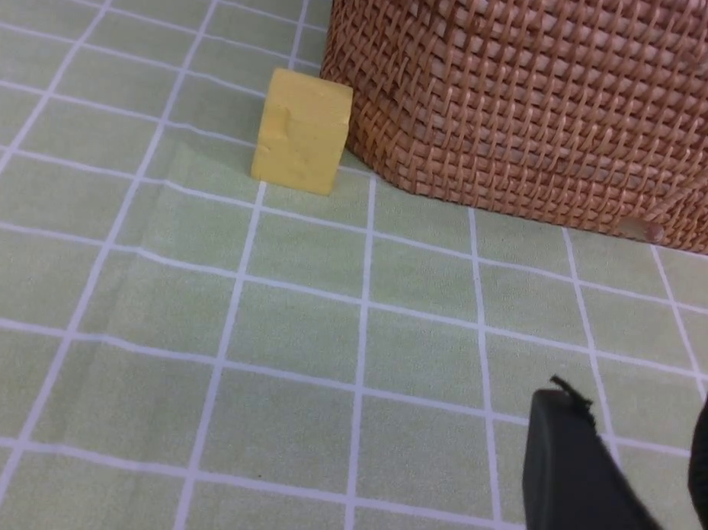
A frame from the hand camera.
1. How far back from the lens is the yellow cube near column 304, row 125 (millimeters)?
around 266 mm
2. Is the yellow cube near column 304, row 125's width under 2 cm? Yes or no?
no
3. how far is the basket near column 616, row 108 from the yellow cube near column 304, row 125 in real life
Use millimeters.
around 123 mm
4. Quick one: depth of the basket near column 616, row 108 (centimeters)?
around 27.4 cm
